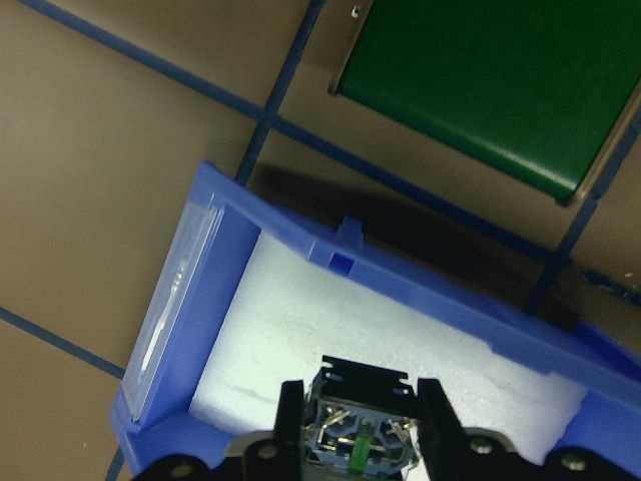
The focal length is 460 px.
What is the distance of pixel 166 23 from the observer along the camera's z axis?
1.101 feet

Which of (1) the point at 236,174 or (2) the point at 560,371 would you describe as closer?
(2) the point at 560,371

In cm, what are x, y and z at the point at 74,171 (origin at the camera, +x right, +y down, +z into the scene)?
(-19.5, -5.3, 36.1)

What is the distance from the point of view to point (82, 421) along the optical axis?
1.297 ft

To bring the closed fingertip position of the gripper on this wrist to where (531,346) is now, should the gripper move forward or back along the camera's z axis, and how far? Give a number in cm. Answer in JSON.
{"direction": "forward", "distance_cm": 7.7}

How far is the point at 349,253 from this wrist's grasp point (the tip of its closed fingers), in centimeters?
9.0

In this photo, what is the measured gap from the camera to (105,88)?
347mm

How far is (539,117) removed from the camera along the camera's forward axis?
26.1 cm

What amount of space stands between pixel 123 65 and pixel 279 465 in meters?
0.329

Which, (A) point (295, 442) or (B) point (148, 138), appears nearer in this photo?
(A) point (295, 442)

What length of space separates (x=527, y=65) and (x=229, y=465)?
251mm

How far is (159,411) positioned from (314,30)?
292 mm

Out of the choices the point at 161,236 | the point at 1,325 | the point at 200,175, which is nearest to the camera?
the point at 200,175

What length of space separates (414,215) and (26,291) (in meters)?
0.320

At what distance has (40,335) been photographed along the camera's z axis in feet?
1.267

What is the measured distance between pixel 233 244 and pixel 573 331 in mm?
258

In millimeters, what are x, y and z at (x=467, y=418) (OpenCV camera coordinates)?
(102, 128, 332)

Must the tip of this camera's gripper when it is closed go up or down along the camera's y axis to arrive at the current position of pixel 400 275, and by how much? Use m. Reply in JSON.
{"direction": "up", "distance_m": 0.040}

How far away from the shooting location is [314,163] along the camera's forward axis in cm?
34.3

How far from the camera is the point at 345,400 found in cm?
15.3

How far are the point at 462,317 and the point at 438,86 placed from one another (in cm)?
13.0

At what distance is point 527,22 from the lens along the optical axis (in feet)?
0.836

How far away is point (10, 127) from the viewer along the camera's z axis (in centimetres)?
35.8

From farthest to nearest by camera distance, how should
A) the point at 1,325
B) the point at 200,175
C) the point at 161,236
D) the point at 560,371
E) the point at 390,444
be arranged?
the point at 1,325 > the point at 161,236 > the point at 200,175 > the point at 560,371 > the point at 390,444

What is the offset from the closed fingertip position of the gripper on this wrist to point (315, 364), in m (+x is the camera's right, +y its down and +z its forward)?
(-0.018, 0.032, 0.176)

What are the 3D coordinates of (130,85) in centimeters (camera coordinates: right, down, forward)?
(-14.5, -11.5, 34.5)
